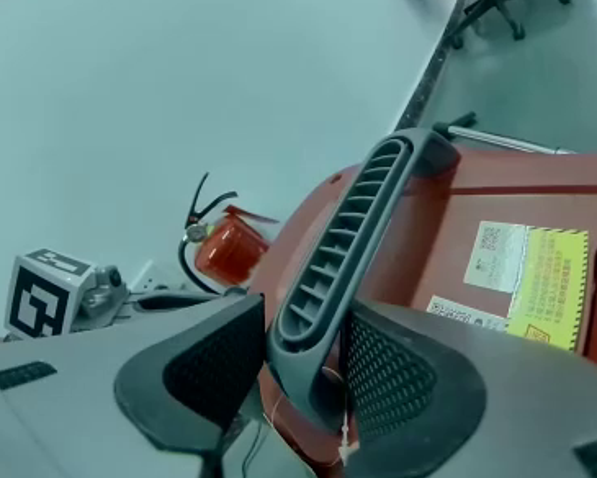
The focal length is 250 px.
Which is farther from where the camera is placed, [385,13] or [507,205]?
[385,13]

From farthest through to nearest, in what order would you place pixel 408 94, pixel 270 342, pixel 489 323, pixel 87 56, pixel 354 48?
pixel 408 94 > pixel 354 48 > pixel 87 56 > pixel 270 342 > pixel 489 323

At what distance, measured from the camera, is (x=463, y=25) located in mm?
805

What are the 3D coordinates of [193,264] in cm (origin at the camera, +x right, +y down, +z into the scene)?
(-21.2, 5.8, 49.3)

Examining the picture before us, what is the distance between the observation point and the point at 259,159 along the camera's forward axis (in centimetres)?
56.8

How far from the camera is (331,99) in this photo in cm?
64.3

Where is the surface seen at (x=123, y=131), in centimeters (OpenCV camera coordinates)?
(-36.1, -19.8, 40.6)

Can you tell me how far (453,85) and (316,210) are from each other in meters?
1.104

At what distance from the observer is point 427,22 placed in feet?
2.816

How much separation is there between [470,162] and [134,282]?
0.572 m

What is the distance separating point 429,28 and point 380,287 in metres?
1.453

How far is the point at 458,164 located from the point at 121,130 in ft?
1.840

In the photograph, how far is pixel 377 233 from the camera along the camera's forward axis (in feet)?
0.316

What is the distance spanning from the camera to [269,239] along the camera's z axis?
0.503 metres

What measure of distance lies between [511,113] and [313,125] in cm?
62.7

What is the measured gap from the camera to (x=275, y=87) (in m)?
0.551

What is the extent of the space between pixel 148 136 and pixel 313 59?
50.5 cm

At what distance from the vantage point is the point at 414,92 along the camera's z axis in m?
0.825

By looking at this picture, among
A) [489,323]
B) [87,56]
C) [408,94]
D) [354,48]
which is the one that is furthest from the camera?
[408,94]

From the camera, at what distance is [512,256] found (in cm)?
8.0

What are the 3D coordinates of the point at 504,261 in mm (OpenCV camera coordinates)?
(80, 13, 82)

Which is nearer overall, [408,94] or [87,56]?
[87,56]

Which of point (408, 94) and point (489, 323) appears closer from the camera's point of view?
point (489, 323)
